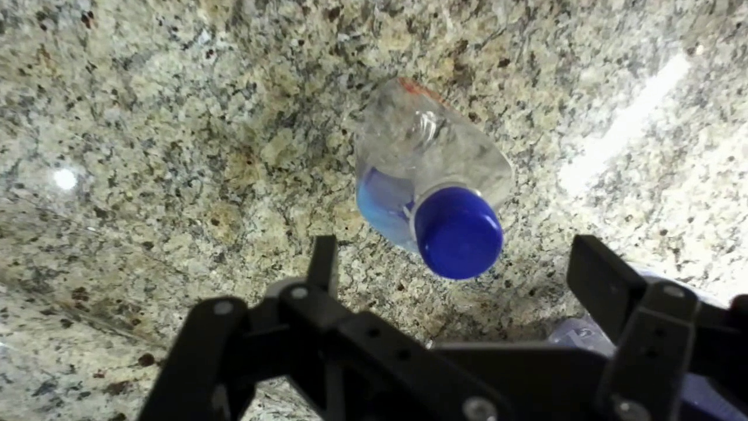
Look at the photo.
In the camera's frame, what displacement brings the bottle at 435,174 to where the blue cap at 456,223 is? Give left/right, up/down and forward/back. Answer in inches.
0.1 in to the right, 0.8 in down, 1.3 in back

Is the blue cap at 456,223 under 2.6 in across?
Yep

